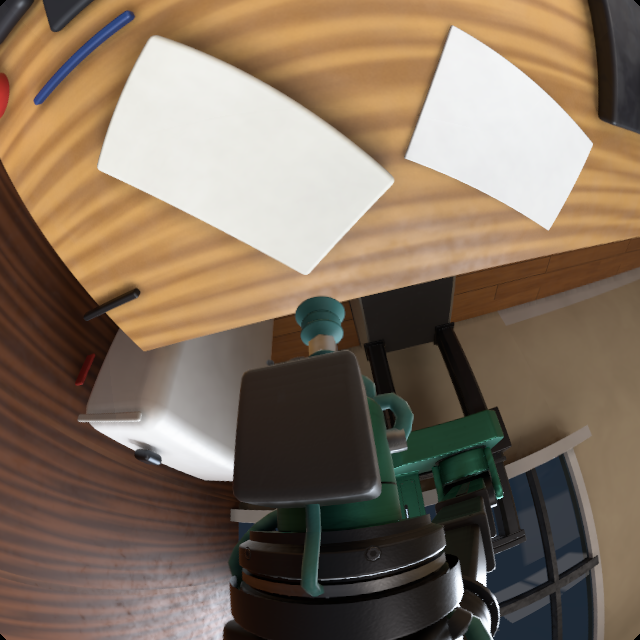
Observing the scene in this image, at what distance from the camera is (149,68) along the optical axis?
0.116 meters

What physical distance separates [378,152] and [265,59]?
0.462 ft

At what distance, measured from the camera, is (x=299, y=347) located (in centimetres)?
162.5

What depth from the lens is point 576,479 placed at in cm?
69.2

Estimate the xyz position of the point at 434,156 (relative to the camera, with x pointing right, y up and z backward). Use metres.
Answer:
(0.116, 0.166, -0.223)

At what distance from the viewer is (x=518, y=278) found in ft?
4.316

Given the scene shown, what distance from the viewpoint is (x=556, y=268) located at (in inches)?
49.61

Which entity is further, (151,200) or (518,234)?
(518,234)

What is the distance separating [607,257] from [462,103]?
2.299m

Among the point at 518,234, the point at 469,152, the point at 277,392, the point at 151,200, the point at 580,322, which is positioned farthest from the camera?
the point at 580,322

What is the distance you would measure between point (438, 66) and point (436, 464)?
2.888ft

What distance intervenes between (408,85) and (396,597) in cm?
31.3

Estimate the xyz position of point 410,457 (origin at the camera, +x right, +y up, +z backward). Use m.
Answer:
(0.236, -0.359, -0.615)

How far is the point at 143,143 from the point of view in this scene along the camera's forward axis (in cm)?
16.4

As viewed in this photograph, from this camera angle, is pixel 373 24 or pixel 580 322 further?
pixel 580 322

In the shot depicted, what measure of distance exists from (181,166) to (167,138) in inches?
1.18

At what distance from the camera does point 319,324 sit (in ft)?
0.392

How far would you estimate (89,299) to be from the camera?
59.9cm

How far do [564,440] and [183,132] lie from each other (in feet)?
4.898

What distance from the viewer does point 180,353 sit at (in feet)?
1.797

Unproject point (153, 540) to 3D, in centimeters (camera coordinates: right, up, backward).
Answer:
(-52.2, -69.1, -52.9)

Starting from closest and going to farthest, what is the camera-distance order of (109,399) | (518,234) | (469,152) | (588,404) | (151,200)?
(469,152) → (151,200) → (518,234) → (109,399) → (588,404)
